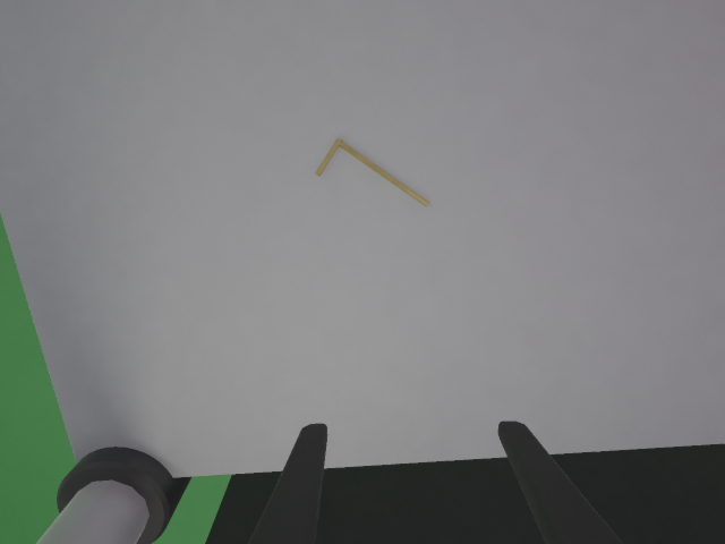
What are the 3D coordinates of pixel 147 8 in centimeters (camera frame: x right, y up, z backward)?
(-13.2, 16.2, -26.6)

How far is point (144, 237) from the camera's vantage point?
306mm

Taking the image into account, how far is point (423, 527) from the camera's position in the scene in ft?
2.07

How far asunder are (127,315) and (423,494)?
558mm

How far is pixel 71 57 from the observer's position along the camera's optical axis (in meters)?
0.27

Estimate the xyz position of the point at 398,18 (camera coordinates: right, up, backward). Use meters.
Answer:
(0.022, 0.157, -0.269)

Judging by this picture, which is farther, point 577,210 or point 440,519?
point 440,519

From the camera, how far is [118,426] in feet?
1.15

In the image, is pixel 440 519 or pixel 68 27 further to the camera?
pixel 440 519

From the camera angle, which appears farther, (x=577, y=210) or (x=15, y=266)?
(x=15, y=266)

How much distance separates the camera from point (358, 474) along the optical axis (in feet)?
2.43

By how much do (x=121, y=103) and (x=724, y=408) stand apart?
0.50 meters

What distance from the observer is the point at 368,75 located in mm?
277

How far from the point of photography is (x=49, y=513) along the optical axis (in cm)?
115.3

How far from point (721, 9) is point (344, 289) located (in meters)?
0.30

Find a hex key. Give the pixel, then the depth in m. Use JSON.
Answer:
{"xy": [370, 166], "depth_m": 0.290}

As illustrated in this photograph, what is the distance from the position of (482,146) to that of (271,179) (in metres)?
0.14

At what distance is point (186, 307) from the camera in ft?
1.05
